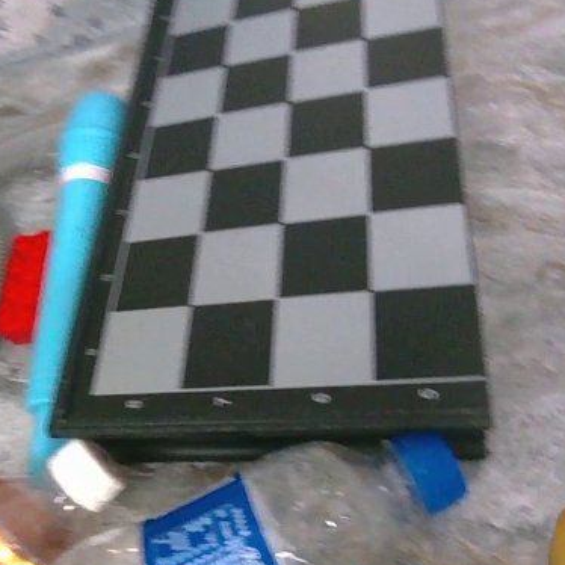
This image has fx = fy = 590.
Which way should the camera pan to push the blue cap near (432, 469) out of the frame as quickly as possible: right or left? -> Left.
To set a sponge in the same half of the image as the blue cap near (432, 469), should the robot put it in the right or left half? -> Right.
